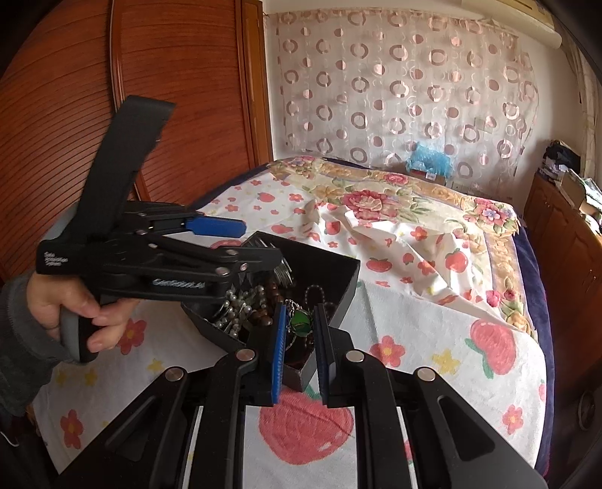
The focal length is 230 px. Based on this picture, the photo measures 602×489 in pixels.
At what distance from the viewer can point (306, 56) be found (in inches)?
56.83

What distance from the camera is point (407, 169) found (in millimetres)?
1588

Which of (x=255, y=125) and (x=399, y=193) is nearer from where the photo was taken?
(x=399, y=193)

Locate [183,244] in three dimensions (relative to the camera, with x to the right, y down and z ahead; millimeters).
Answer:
(-70, -6, 126)

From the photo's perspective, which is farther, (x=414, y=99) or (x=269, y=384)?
(x=414, y=99)

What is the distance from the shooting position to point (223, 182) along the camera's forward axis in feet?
3.700

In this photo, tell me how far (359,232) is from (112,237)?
73.8 cm

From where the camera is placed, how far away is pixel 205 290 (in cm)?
11.6

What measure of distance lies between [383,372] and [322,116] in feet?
6.941

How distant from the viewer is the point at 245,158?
121.7 cm

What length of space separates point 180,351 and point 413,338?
0.244 m

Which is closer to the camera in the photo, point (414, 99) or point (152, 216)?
point (152, 216)

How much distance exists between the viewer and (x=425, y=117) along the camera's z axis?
4.505 feet

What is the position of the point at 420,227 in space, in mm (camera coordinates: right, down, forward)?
(464, -100, 802)

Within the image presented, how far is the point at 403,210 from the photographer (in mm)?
921

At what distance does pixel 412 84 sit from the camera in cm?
124.6

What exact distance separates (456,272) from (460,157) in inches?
57.67

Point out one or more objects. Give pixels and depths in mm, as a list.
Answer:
- green pendant (300, 324): 118 mm
- bed (433, 339): 203 mm
- black jewelry box (341, 280): 234 mm
